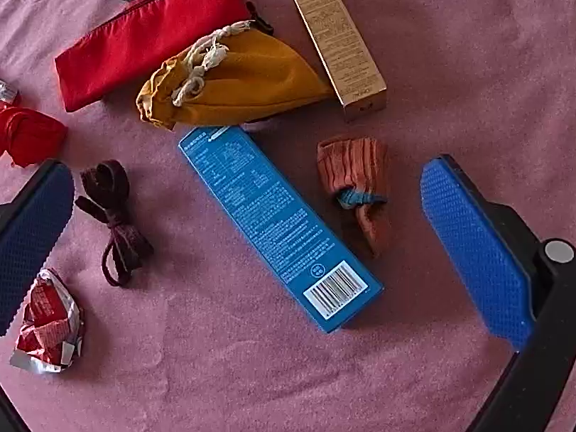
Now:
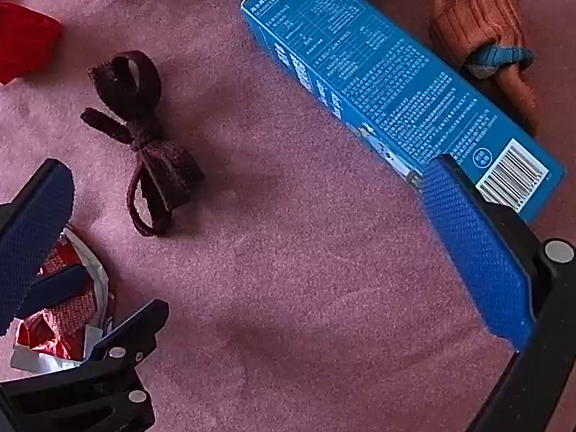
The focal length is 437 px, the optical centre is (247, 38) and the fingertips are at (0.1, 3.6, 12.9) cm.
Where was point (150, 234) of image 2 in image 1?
[115, 285]
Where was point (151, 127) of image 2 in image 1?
[121, 214]
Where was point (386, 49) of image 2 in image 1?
[266, 188]
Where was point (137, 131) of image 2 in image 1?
[112, 216]
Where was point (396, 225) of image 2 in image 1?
[275, 301]
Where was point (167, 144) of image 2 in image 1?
[129, 227]
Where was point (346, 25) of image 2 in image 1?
[242, 168]
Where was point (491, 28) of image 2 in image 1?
[350, 177]
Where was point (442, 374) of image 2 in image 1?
[298, 409]
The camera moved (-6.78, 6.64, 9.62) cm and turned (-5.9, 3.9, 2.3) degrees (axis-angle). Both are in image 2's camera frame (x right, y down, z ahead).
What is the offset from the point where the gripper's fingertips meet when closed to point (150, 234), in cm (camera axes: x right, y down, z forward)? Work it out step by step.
In image 1: (115, 285)
Lens distortion: too large to triangulate
Depth by eye ≈ 22.0 cm
Right of the camera ≈ -5.4 cm
Down from the camera ≈ 10.8 cm
From the fingertips = (right, down, depth) - fingertips = (-5.4, 10.8, 22.0) - (0.1, 3.6, 12.9) = (-5.5, 7.2, 9.1) cm
Is that point where the fingertips would close? no
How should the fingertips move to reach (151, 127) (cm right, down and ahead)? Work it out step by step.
In image 1: (121, 214)
Lens distortion: too large to triangulate
Depth by eye ≈ 24.1 cm
Right of the camera ≈ -5.5 cm
Down from the camera ≈ 5.1 cm
From the fingertips = (right, down, depth) - fingertips = (-5.5, 5.1, 24.1) - (0.1, 3.6, 12.9) = (-5.6, 1.5, 11.2) cm
Is that point where the fingertips would close? no
